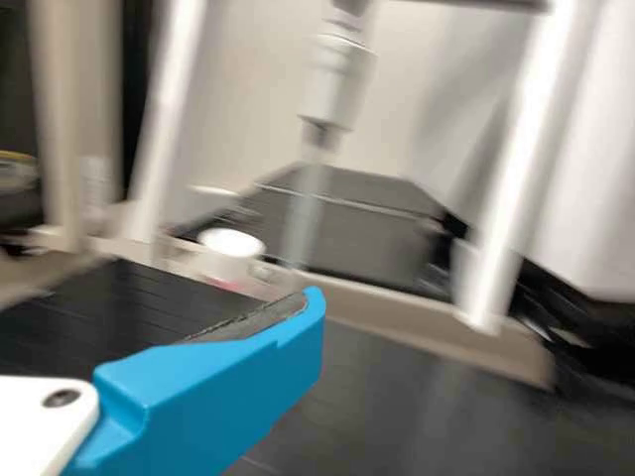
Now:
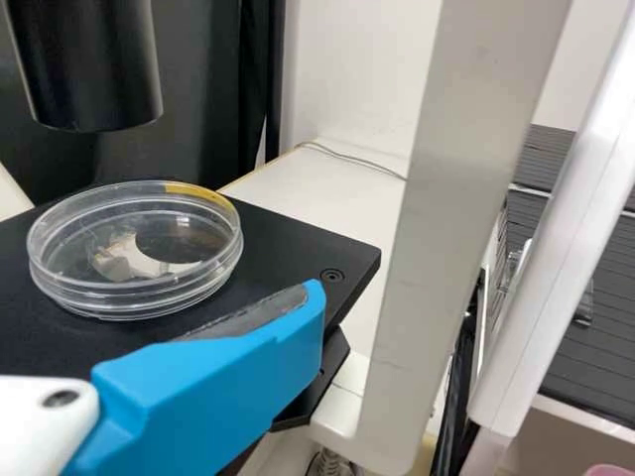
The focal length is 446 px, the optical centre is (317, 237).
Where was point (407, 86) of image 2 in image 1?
[243, 150]
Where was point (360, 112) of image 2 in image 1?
[210, 170]
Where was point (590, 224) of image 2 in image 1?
[152, 134]
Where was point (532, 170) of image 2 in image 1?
[281, 182]
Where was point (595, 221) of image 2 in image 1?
[153, 132]
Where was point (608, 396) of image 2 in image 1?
hidden
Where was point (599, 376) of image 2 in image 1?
hidden
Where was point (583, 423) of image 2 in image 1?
[192, 254]
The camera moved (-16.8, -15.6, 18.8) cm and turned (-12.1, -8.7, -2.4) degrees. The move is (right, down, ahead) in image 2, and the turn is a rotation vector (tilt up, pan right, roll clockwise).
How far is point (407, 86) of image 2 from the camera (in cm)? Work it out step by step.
Match in image 1: (243, 150)
Lens distortion: small
Corrected for the turn = (243, 150) rotated by (12.1, 8.7, 2.4) degrees = (315, 46)
Shift in x = 315 - 407 = -92 px
Pixels from centre = 315 - 317 = -2 px
Depth = (focal length * move right - pixels from centre * move ahead) / shift = (446 * (-16.8) - (-2) * 18.8) / (-92) = (-7492.8 - (-37.6)) / (-92) = -7455.2 / (-92) = 81.0 cm
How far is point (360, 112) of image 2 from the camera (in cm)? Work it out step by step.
Match in image 1: (210, 170)
Lens distortion: small
Corrected for the turn = (210, 170) rotated by (12.1, 8.7, 2.4) degrees = (281, 69)
Shift in x = 281 - 360 = -79 px
Pixels from centre = 281 - 317 = -36 px
Depth = (focal length * move right - pixels from centre * move ahead) / shift = (446 * (-16.8) - (-36) * 18.8) / (-79) = (-7492.8 - (-676.8)) / (-79) = -6816 / (-79) = 86.3 cm
